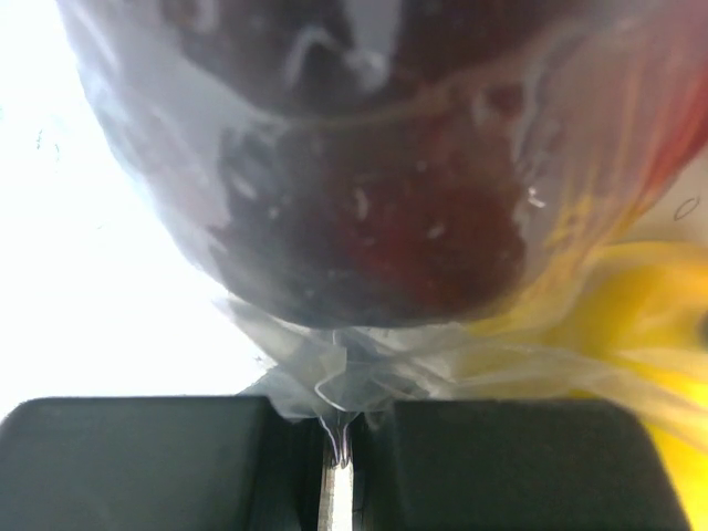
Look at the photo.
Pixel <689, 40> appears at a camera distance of 7.3 cm.
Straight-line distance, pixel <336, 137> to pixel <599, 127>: 5.0 cm.
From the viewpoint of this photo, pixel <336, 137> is 7.4 cm away.
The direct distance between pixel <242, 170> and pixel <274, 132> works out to 1.0 cm.
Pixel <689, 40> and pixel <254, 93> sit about 7.4 cm from each other.
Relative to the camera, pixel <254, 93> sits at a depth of 7.3 cm.
